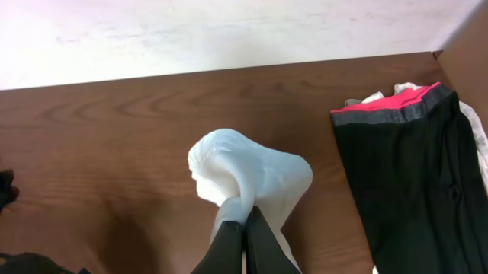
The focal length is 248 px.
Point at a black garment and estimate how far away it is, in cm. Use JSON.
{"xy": [404, 168], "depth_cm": 52.2}
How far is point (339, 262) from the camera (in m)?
0.468
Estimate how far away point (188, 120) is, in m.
0.632
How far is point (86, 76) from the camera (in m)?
0.686
